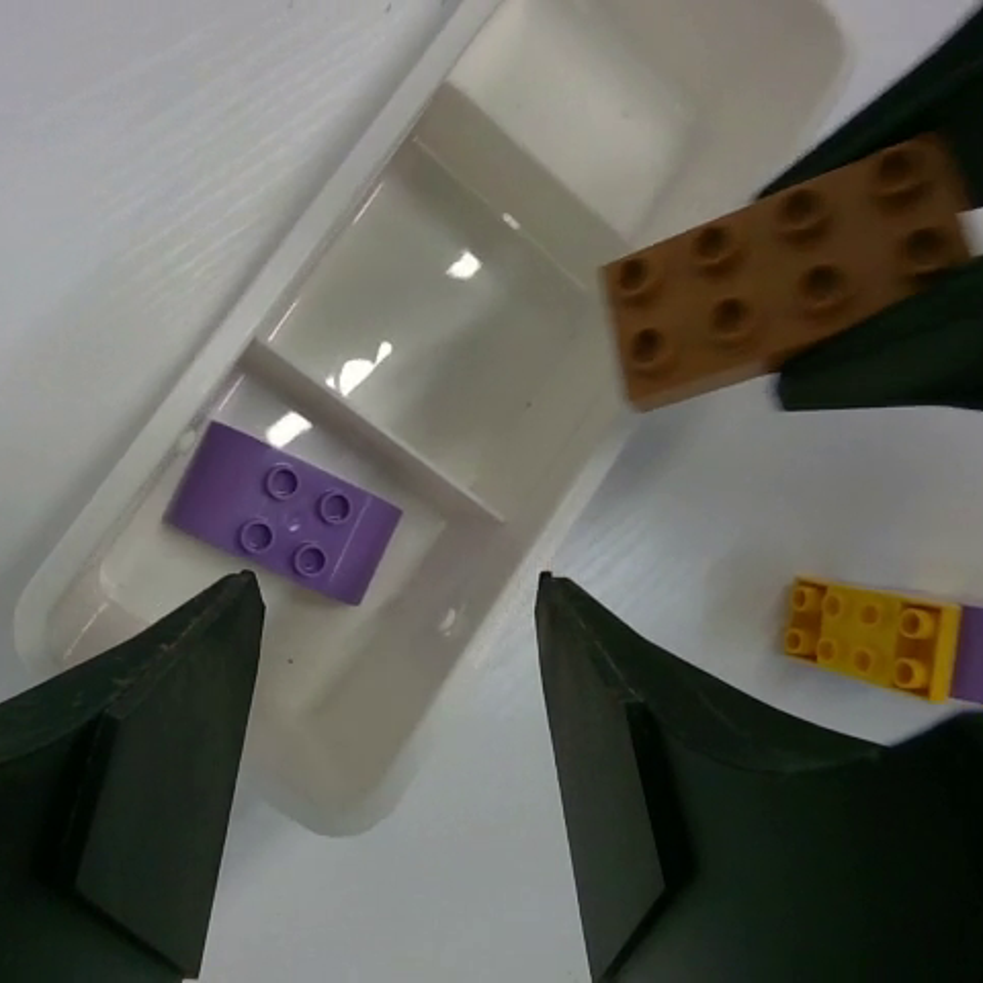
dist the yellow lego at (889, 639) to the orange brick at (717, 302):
6.8 inches.
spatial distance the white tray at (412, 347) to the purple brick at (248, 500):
2.8 inches.
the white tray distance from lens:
9.9 inches.
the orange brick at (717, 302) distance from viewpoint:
5.9 inches.
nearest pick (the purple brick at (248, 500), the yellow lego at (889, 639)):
The purple brick.
